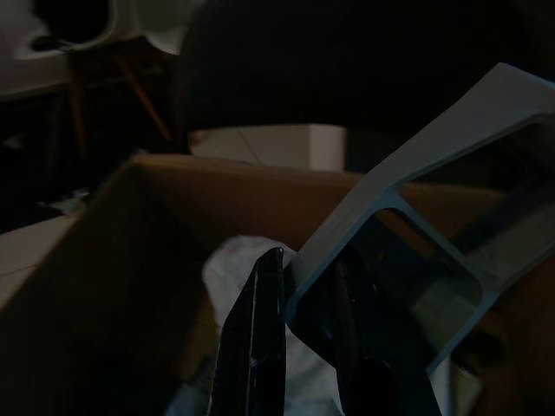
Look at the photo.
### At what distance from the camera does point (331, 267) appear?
Its depth is about 9.7 cm.

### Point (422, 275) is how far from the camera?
It's 10.9 cm away.

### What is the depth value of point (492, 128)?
7.5 cm.

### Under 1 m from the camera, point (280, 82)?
Yes

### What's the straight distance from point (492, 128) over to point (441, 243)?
Around 3.7 cm.

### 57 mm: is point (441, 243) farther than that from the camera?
Yes

